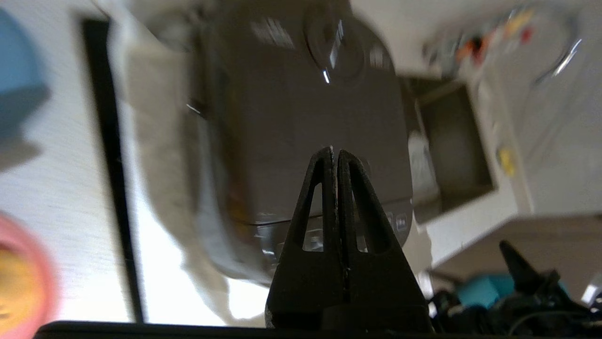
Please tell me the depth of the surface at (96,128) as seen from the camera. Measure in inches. 15 in
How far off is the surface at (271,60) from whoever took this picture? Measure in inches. 11 in
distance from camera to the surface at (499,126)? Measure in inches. 37 in
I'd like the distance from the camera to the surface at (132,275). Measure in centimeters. 37 cm
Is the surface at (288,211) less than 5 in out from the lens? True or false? false
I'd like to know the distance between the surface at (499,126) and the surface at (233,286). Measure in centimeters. 92 cm
